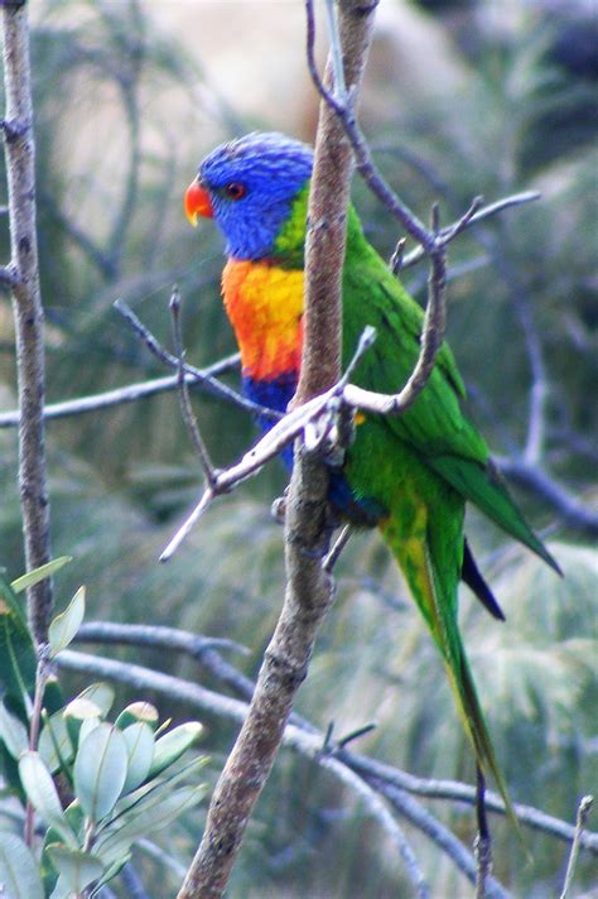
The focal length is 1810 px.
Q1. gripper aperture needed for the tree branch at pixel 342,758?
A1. 1.1 cm

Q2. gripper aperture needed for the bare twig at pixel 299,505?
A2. 1.4 cm

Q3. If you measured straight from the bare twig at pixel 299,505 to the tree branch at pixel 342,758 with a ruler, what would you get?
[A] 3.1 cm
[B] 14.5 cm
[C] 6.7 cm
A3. B

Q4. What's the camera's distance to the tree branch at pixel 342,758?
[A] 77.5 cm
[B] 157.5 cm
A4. A

